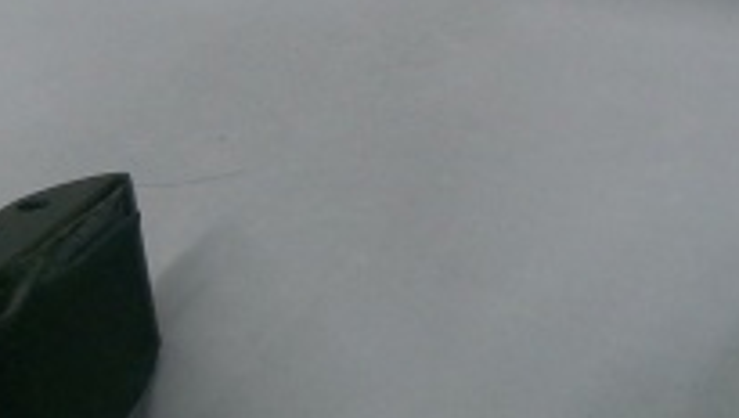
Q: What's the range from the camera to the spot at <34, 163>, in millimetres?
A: 113 millimetres
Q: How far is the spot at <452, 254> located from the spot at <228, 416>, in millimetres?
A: 33 millimetres
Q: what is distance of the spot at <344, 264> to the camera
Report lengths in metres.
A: 0.101 metres
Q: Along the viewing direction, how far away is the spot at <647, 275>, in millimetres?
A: 95 millimetres
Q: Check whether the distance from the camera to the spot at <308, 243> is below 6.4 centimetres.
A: No
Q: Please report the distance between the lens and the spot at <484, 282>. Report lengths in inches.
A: 3.9 inches
